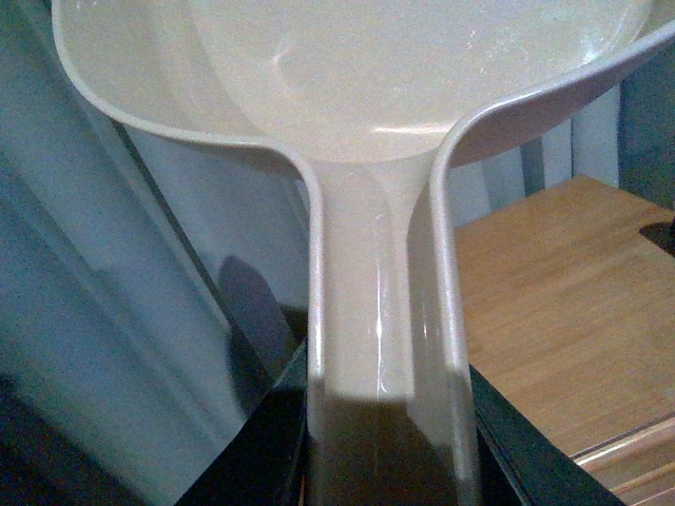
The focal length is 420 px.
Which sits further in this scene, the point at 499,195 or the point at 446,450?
the point at 499,195

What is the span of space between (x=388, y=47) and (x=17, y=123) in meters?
0.48

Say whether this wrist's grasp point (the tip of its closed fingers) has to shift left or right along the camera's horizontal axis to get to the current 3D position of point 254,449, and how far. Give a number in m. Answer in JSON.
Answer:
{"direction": "left", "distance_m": 0.022}

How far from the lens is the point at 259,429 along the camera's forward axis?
7.0 centimetres

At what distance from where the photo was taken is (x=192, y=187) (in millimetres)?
531

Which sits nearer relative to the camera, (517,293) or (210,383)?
(517,293)

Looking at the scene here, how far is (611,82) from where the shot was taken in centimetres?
8.8

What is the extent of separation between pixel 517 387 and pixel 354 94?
1.198ft

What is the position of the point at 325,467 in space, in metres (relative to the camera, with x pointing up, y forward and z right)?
(-0.036, 0.071, -0.002)

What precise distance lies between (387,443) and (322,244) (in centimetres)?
4.1

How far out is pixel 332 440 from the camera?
7.5 centimetres

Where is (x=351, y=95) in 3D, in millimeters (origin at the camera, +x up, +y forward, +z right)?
(68, 175, 6)

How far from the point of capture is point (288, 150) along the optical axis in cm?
9.4

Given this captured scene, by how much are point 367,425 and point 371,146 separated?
115mm

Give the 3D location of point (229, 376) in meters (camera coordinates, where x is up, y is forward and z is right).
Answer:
(-0.201, 0.716, -0.183)

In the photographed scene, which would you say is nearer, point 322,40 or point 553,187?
point 322,40

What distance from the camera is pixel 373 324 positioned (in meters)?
0.09

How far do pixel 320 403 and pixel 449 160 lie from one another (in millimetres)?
54

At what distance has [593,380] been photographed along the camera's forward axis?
0.41m

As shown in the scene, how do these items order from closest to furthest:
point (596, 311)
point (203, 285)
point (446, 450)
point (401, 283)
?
point (446, 450) → point (401, 283) → point (596, 311) → point (203, 285)

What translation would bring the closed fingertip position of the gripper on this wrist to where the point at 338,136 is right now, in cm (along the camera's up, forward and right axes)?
(7.1, 7.0, -0.8)

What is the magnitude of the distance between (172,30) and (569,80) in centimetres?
17.5

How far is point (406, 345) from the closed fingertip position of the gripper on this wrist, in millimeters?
15

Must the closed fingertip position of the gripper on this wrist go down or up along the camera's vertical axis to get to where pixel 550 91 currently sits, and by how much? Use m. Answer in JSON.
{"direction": "up", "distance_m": 0.054}

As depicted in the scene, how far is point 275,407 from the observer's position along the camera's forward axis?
0.244 feet

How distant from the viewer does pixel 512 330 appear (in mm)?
488

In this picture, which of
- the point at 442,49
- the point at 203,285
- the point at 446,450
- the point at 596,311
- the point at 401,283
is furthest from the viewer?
the point at 203,285
